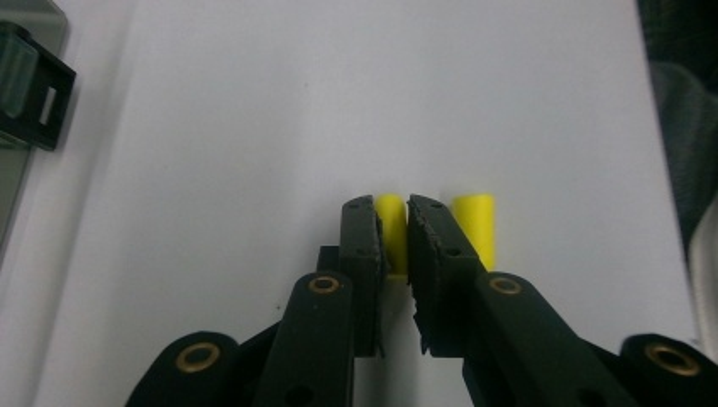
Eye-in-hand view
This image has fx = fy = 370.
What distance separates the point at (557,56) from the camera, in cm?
14.0
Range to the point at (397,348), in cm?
11.1
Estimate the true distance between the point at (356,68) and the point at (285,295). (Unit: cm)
8.3
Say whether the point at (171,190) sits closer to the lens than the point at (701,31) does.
Yes
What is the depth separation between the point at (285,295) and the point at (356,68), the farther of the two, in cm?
2.0
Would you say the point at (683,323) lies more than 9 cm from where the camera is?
Yes
